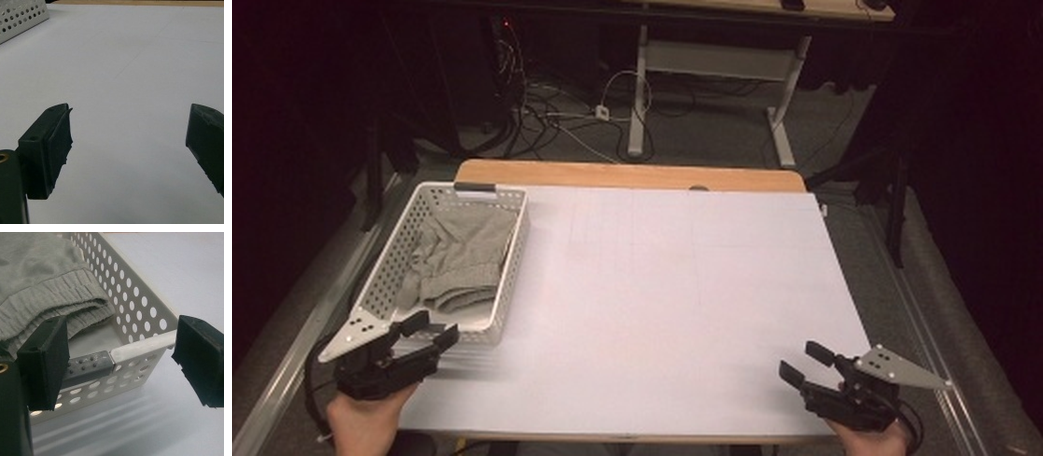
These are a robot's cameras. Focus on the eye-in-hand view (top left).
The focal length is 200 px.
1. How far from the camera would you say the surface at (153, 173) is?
Close to 16.6 centimeters.
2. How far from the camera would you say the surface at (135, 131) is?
Close to 20.2 centimeters.
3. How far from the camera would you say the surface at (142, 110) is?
Close to 22.2 centimeters.
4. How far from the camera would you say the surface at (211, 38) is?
Close to 31.3 centimeters.
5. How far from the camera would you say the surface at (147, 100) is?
Close to 23.3 centimeters.
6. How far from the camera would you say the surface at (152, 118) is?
Close to 21.1 centimeters.
